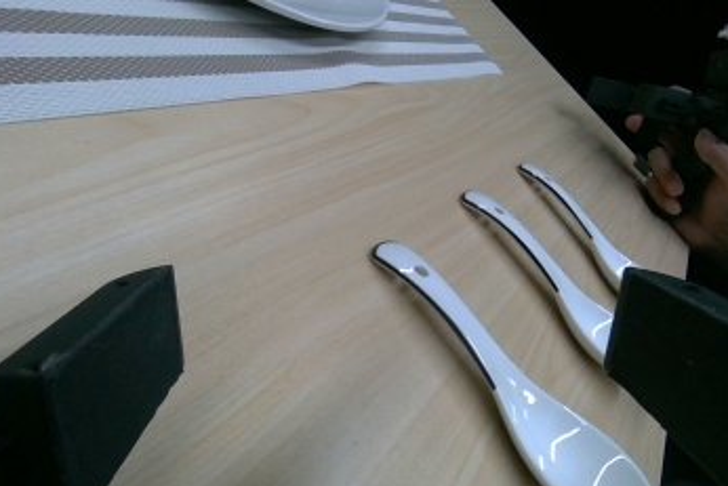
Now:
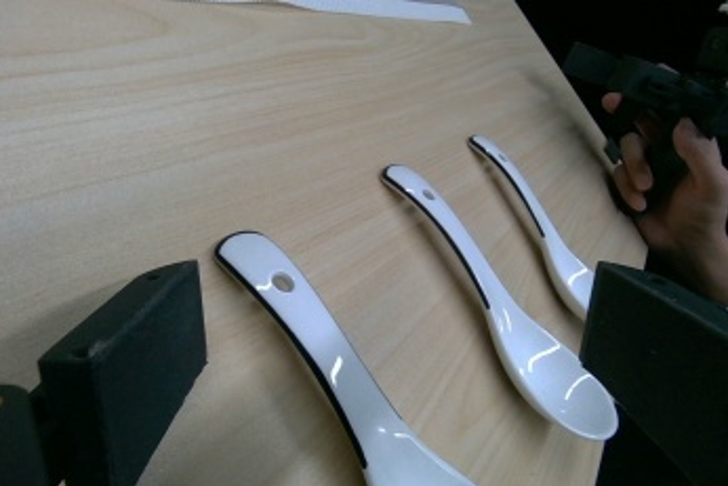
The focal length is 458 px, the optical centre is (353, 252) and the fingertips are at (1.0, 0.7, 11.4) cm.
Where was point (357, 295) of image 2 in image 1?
[461, 285]
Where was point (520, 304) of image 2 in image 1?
[581, 289]
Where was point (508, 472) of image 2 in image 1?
[592, 413]
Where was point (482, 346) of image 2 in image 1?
[556, 322]
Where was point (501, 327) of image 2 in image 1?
[570, 304]
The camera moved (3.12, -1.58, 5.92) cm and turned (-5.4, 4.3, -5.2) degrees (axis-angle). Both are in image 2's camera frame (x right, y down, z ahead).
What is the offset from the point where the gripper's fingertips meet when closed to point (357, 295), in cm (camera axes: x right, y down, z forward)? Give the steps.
Same point in image 1: (461, 285)
Lens distortion: small
With the camera's turn undone = (461, 285) rotated by (5.4, -4.3, 5.2) degrees = (424, 250)
Shift in x = 424 - 357 = 67 px
Pixels from centre = 424 - 353 = 71 px
Depth = (focal length * move right - pixels from centre * move ahead) / shift = (458 * 3.12 - 71 * 5.92) / 67 = (1428.96 - 420.32) / 67 = 1008.64 / 67 = 15.1 cm
Right of the camera = (x - centre x) * depth / focal length = (357 - 353) * 15.1 / 458 = 0.1 cm
Down from the camera = (y - centre y) * depth / focal length = (295 - 252) * 15.1 / 458 = 1.4 cm
Offset = (right, down, depth) - fingertips = (0.1, 1.4, 15.1) - (1.0, 0.7, 11.4) = (-0.9, 0.7, 3.7) cm
Between the fingers? no
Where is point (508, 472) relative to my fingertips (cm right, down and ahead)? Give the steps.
Same point in image 1: (592, 413)
Lens distortion: small
With the camera's turn undone = (592, 413) rotated by (5.4, -4.3, 5.2) degrees = (531, 379)
Shift in y = 379 - 472 = -93 px
Pixels from centre = 379 - 252 = 127 px
Depth = (focal length * move down - pixels from centre * move ahead) / shift = (458 * (-1.58) - 127 * 5.92) / (-93) = (-723.64 - 751.84) / (-93) = -1475.48 / (-93) = 15.9 cm
Right of the camera = (x - centre x) * depth / focal length = (508 - 353) * 15.9 / 458 = 5.4 cm
Down from the camera = (y - centre y) * depth / focal length = (472 - 252) * 15.9 / 458 = 7.6 cm
Offset = (right, down, depth) - fingertips = (5.4, 7.6, 15.9) - (1.0, 0.7, 11.4) = (4.4, 6.9, 4.5) cm
Between the fingers? no
